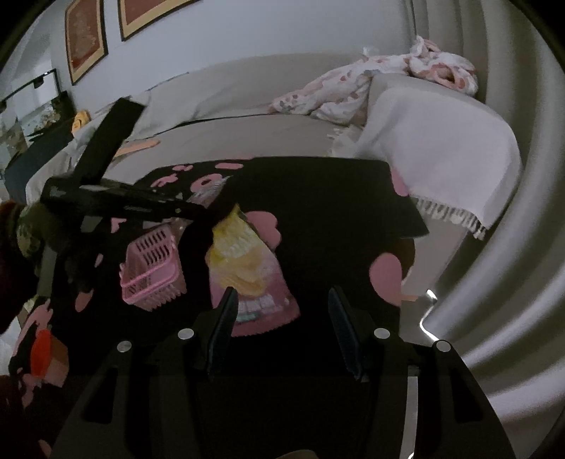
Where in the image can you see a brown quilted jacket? not in view
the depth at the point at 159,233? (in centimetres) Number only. 20.4
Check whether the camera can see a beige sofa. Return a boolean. true
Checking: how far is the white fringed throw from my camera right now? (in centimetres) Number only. 27.5
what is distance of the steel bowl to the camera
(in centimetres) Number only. steel bowl not visible
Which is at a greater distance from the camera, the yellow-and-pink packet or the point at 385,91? point at 385,91
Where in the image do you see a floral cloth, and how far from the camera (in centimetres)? 353,88, 50.4 centimeters
